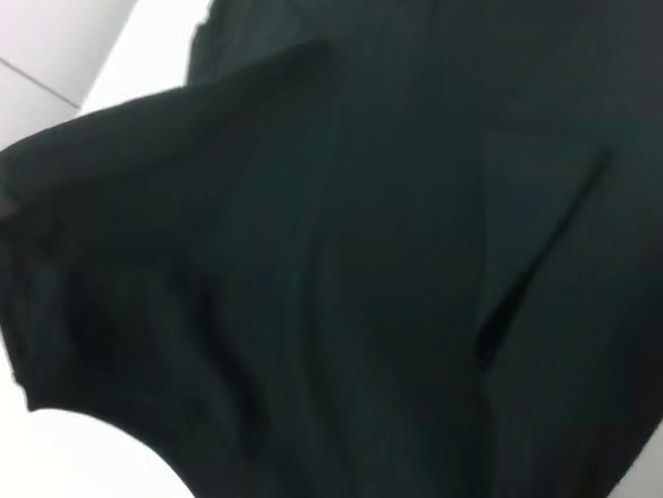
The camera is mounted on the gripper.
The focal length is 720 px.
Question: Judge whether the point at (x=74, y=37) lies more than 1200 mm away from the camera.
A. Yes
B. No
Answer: B

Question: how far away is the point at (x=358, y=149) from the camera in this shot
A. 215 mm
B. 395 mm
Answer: B

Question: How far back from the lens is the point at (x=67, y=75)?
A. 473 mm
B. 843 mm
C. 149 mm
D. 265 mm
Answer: B

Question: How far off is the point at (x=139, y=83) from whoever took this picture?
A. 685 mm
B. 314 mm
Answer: A

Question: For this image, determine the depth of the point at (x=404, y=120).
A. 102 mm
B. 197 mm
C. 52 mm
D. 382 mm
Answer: D

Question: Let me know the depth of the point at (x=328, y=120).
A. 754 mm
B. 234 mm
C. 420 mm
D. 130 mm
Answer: C

